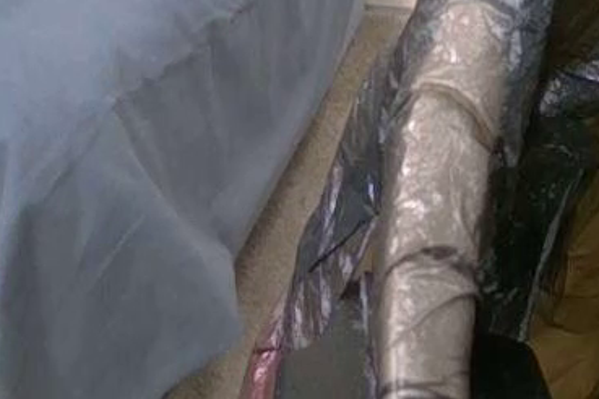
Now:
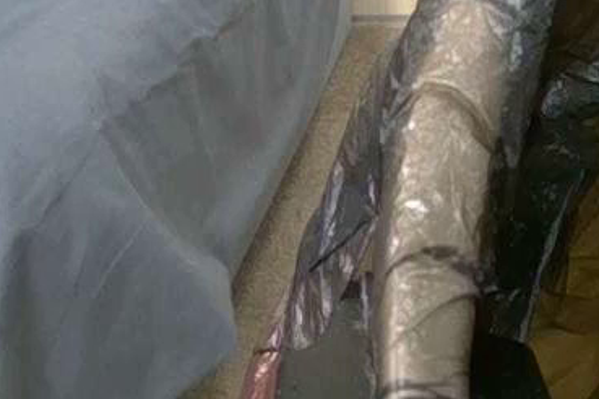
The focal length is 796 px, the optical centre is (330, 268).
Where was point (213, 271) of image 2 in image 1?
[218, 257]
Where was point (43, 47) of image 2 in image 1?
[57, 15]
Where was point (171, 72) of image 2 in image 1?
[186, 51]
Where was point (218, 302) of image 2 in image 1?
[221, 289]
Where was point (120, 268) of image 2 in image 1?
[126, 249]
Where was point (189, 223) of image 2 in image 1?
[196, 206]
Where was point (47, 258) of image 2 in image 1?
[53, 233]
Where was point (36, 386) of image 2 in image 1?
[35, 361]
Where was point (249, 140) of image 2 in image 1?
[259, 125]
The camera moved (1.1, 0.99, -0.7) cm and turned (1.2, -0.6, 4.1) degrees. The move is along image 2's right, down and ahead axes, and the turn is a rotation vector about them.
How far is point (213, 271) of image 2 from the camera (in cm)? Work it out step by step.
Same point in image 1: (218, 257)
Lens distortion: small
With the camera's turn undone = (218, 257) rotated by (-1.2, 0.6, -4.1) degrees = (227, 281)
Parallax in x = 227 - 213 = 14 px
Pixels from centre = 227 - 330 = -103 px
Depth = (focal length * move right - pixels from centre * move ahead) / parallax = (796 * 1.1 - (-103) * (-0.7)) / 14 = (875.6 - 72.1) / 14 = 803.5 / 14 = 57.4 cm
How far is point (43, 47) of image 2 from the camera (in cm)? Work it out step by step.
Same point in image 1: (57, 15)
Lens distortion: small, but non-square pixels can throw off triangulation
Depth: about 53.0 cm
